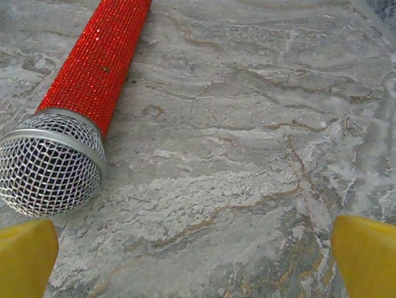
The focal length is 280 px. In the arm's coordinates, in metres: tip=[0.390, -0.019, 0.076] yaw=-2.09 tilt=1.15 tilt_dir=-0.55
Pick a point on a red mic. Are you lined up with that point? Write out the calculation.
Red mic: at (94, 74)
Spot straight below the gripper: (187, 275)
Offset right in the image ≈ -0.057 m
Offset up in the image ≈ 0.098 m
Image right, in the arm's axes = (cos(yaw), sin(yaw)) = (cos(-2.09), sin(-2.09)) = (-0.496, -0.868)
Image up, in the arm's axes = (-sin(yaw), cos(yaw)) = (0.868, -0.496)
Move = offset right × image right + offset up × image up = -0.057 × (-0.496, -0.868) + 0.098 × (0.868, -0.496) = (0.113, 0.001) m
Goal = tip + move = (0.390, -0.019) + (0.113, 0.001) = (0.503, -0.018) m
Length of the move = √(0.113² + 0.001²) = 0.113 m
Lined up (within 0.02 m)? 0.113 ≥ 0.02, so no
